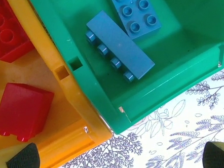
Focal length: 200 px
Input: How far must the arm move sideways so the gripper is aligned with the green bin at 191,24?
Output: Maybe 6.5cm to the right.
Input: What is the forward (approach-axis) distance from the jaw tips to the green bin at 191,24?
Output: Around 11.1cm forward.
